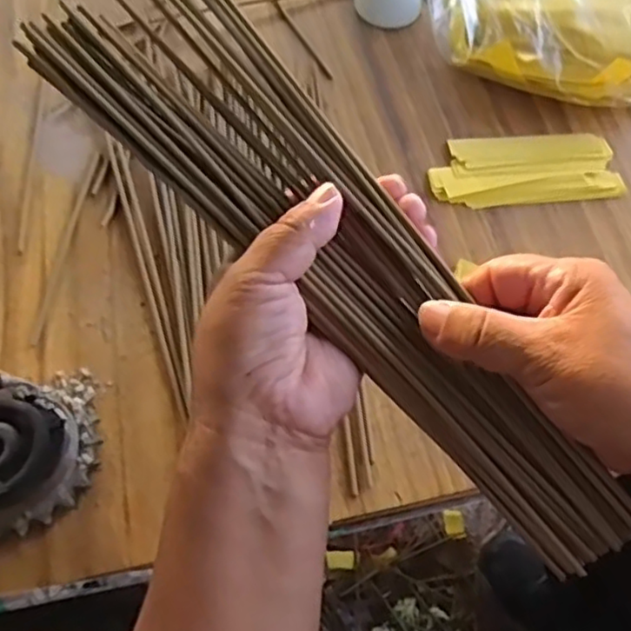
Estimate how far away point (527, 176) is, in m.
0.483
